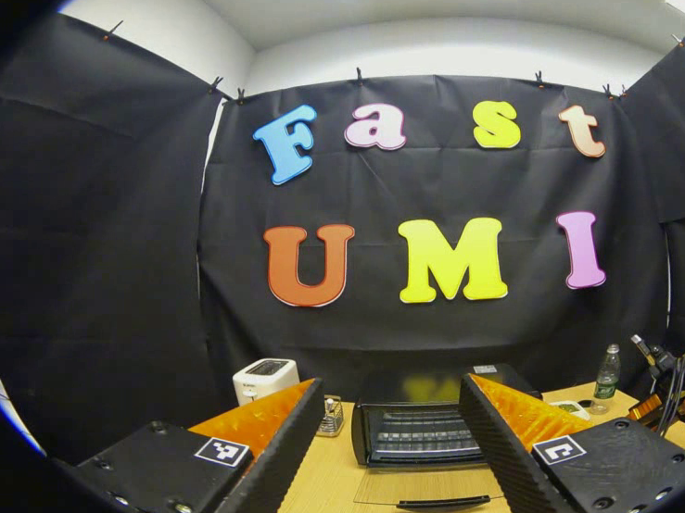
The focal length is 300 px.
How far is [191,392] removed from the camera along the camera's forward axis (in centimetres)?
84.0

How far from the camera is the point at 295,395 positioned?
0.123 metres

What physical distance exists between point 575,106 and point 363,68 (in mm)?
940

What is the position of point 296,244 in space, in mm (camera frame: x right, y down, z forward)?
(-155, -43, 979)

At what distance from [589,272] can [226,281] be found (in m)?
1.218

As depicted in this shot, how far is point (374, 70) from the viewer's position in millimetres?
1091

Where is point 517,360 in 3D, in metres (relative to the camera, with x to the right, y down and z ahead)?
(0.513, 0.365, 0.728)

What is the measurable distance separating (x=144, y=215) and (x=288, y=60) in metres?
1.215

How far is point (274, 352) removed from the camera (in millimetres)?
926

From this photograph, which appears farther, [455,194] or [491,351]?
[455,194]

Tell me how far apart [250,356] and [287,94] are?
1191 mm

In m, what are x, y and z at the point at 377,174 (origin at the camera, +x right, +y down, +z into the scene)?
(0.115, -0.320, 0.978)

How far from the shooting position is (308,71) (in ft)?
4.083

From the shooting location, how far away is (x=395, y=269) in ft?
2.970

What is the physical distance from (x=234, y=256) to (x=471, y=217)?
2.695 feet

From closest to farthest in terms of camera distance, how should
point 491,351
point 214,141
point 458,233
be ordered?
point 491,351 < point 458,233 < point 214,141

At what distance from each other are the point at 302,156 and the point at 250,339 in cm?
76.1

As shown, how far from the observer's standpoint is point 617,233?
0.672 metres

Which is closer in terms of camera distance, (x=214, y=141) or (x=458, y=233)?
(x=458, y=233)

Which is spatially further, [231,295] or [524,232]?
[231,295]

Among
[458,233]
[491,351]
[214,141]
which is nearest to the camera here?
[491,351]

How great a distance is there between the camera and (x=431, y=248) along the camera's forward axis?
35.23 inches

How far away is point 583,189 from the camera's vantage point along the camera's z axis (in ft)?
2.412
